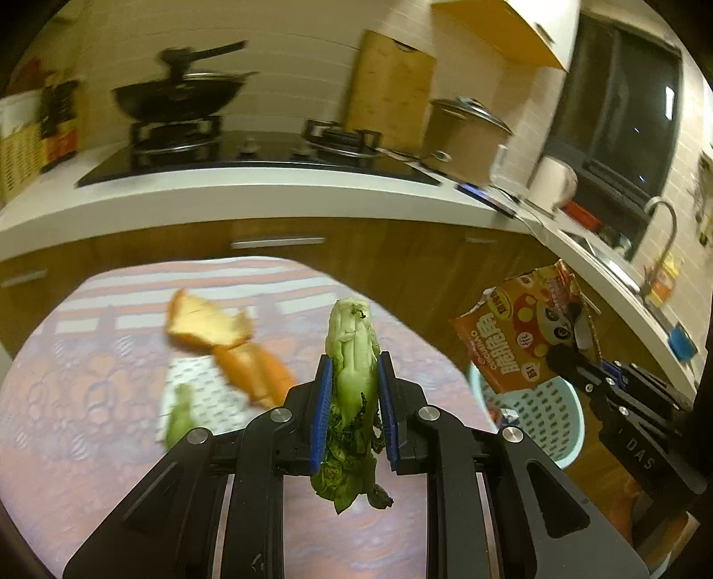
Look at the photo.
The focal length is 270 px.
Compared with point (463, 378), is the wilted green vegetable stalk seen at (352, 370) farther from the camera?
No.
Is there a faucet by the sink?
Yes, a curved metal one.
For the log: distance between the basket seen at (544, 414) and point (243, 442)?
Straight-line distance, the basket seen at (544, 414) to point (243, 442): 59.3 cm.
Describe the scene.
This is a kitchen with a light countertop, wooden cabinets and a black gas stove. In front is a table with a patterned cloth, holding some orange and green pieces of food on and around a dotted sheet. One black gripper holds a leafy green stalk, and another at the right holds a colourful snack-style packet near a pale green basket.
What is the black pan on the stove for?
It is used for frying or stir-frying food.
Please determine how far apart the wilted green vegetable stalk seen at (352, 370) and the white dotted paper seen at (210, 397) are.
The direct distance between the wilted green vegetable stalk seen at (352, 370) and the white dotted paper seen at (210, 397) works out to 16.4 cm.
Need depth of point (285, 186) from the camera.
The camera depth at point (285, 186) is 33.9 cm.
